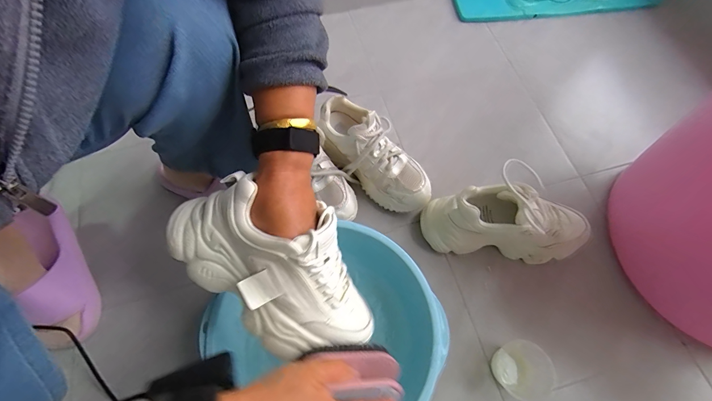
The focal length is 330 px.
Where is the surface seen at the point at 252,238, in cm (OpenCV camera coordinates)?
(-9.9, 3.7, 32.0)

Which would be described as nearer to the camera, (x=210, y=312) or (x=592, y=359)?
(x=210, y=312)

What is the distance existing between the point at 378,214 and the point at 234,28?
379 mm

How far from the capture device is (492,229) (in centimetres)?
48.2

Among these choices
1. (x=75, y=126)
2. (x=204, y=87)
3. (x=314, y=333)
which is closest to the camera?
(x=75, y=126)

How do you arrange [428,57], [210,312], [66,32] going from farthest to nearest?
[428,57] > [210,312] > [66,32]

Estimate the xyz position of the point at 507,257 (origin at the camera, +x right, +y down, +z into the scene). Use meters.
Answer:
(0.256, 0.096, 0.562)

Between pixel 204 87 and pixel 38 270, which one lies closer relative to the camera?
pixel 204 87

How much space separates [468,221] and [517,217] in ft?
0.214

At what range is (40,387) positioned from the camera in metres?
0.402

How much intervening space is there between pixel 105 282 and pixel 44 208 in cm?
43.6

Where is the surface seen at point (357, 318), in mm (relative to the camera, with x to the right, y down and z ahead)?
(2, 133, 374)

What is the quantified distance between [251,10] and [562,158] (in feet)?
2.000

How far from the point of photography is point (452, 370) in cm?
50.5

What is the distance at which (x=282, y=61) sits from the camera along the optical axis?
29.6 centimetres

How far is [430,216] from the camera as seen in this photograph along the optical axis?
53.3 cm

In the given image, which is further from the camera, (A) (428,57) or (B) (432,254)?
(A) (428,57)

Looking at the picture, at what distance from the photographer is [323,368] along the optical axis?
1.002ft

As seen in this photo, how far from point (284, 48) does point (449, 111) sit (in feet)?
1.600

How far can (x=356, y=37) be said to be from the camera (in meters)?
0.755

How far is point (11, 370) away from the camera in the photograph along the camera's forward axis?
389 millimetres

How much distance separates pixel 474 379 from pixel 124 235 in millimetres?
645

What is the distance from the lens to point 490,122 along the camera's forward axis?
68.4 centimetres
